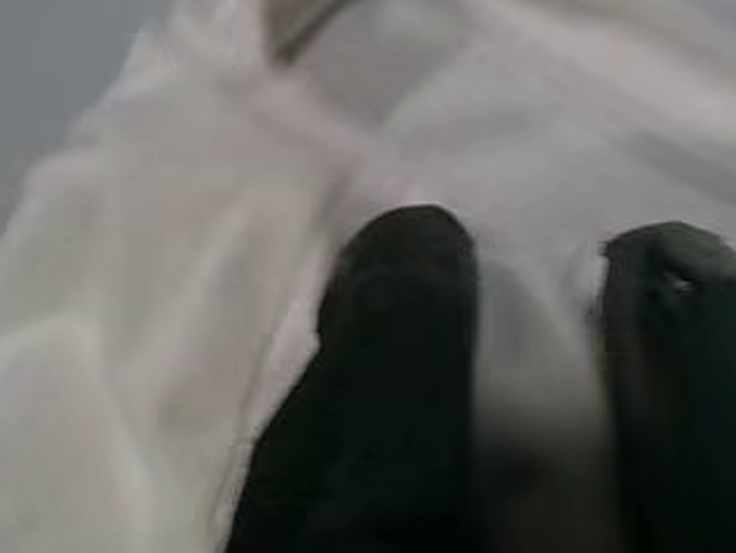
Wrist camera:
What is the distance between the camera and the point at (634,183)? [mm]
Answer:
~106 mm
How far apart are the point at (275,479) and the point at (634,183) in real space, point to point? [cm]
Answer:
~6 cm
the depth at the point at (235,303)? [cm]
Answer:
~11 cm
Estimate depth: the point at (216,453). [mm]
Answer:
~102 mm
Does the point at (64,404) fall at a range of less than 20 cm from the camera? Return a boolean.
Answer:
true
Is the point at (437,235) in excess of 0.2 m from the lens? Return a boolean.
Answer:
false
